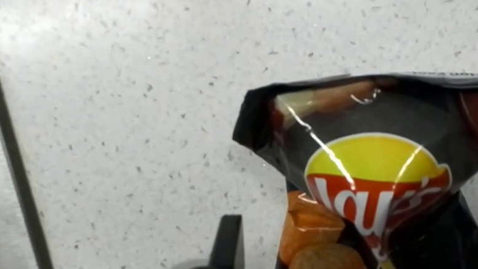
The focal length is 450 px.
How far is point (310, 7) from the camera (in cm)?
21.8
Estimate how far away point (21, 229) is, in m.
0.235
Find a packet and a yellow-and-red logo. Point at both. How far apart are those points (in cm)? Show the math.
Packet: at (378, 141), depth ≈ 15.5 cm
Yellow-and-red logo: at (375, 176), depth ≈ 15.3 cm
Offset across the image ≈ 1.2 cm
Depth offset = 15.5 - 15.3 = 0.2 cm
Total distance = √(offset across the image² + depth offset²) = √(1.2² + 0.2²) = 1.2 cm
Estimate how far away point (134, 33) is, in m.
0.222
